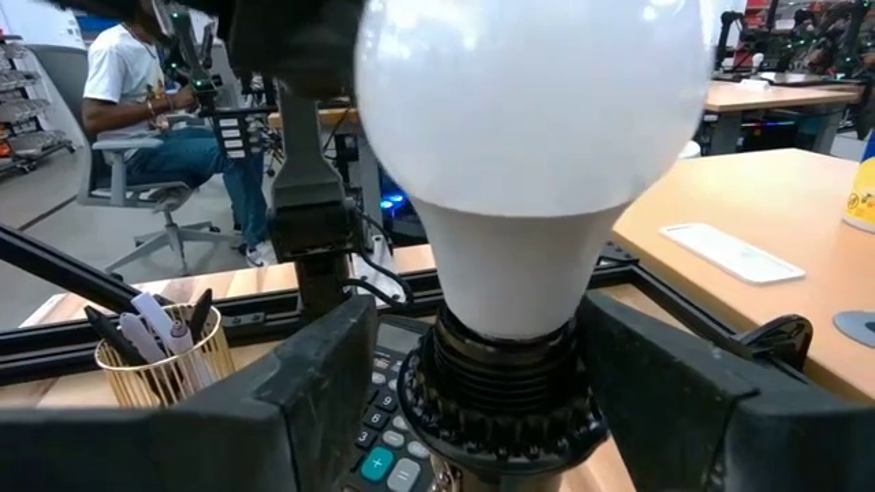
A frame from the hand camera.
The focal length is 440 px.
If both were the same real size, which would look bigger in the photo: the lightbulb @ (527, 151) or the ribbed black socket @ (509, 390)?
the lightbulb
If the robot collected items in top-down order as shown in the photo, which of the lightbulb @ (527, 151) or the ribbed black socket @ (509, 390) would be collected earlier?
the lightbulb
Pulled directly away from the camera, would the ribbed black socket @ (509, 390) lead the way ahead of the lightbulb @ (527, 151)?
yes
